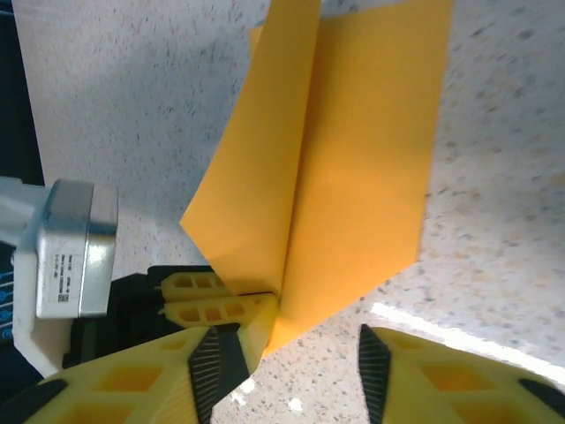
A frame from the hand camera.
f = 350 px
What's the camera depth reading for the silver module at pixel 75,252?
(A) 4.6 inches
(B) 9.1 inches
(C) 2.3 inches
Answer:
A
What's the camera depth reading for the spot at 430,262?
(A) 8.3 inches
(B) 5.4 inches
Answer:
B
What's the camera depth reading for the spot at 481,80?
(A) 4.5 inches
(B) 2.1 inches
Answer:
A
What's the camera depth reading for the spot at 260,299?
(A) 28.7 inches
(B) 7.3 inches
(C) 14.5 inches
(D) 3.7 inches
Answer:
B
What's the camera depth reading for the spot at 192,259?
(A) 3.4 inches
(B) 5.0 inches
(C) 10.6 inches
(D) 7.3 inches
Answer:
C
